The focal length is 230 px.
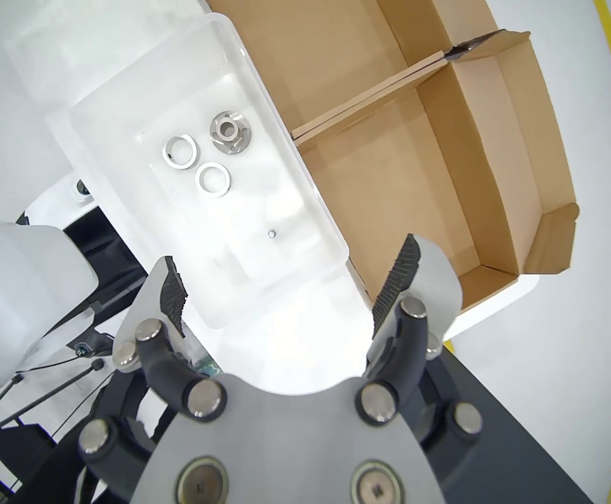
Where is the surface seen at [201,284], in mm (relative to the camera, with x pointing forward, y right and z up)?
(372, -148, -65)

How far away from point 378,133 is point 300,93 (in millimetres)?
124

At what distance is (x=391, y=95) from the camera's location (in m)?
0.272

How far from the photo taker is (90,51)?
0.966ft

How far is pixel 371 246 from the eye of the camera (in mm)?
361

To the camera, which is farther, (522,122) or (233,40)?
(522,122)

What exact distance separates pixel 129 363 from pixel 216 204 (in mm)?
293

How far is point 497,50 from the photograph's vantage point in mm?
303

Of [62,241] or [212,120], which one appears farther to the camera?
[62,241]

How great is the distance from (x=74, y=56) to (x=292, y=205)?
37.2 centimetres

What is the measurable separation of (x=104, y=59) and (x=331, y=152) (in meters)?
0.337

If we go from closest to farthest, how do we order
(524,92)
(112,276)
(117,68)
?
(117,68) < (524,92) < (112,276)

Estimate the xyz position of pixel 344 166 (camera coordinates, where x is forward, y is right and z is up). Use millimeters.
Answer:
(335, 75, 113)

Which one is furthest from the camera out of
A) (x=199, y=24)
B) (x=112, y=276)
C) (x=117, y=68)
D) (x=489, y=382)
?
(x=489, y=382)

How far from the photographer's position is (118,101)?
26.4cm

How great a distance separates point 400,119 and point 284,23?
203mm

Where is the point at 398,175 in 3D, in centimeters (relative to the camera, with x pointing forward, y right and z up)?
(34.0, 15.8, 10.3)

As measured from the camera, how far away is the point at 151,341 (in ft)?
0.245

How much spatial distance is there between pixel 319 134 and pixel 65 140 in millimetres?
367

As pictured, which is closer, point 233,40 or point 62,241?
point 233,40

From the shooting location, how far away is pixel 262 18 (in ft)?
0.948

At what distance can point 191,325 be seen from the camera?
38.7cm

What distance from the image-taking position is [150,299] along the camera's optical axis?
0.091 m
